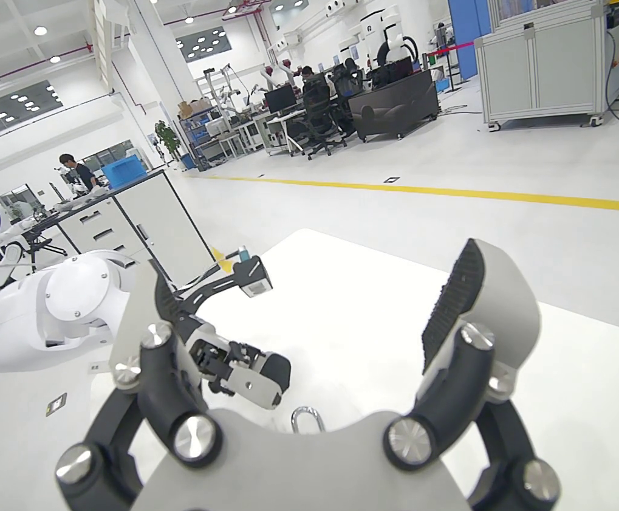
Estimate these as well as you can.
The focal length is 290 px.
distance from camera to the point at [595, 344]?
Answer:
1.0 feet from the camera.
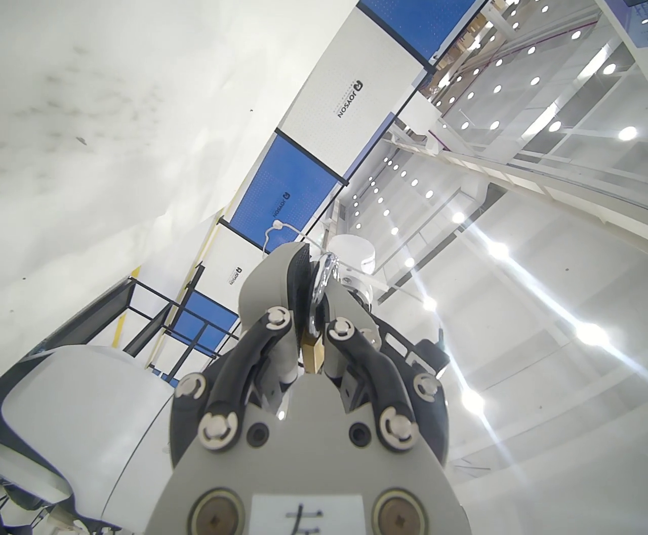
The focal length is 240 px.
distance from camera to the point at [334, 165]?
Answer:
10.3 feet from the camera.
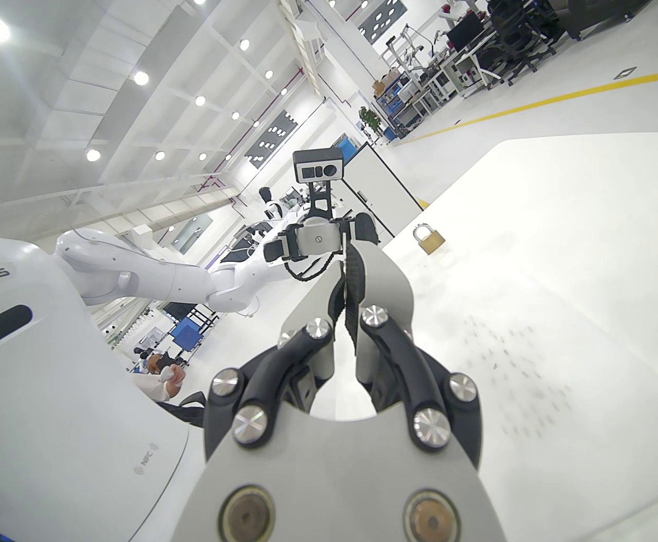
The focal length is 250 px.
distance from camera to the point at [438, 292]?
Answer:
1.3 feet from the camera.
